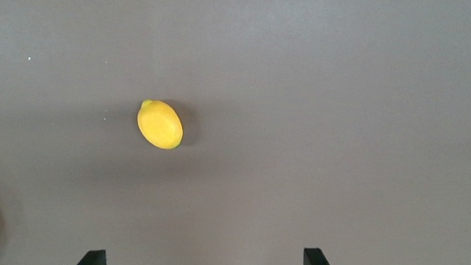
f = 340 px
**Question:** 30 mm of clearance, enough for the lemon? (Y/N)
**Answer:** N

